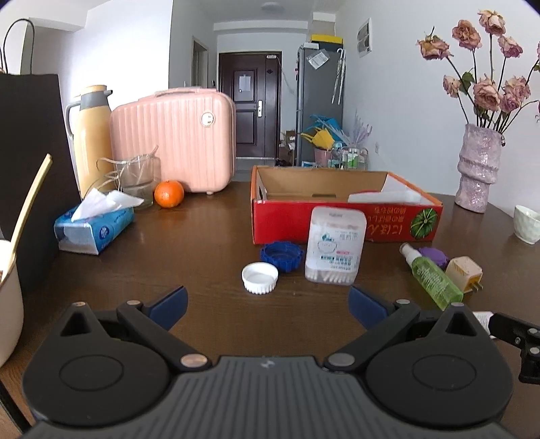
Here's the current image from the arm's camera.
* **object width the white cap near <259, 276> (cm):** 4.0
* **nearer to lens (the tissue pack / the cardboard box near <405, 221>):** tissue pack
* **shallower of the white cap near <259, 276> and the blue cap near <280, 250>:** white cap
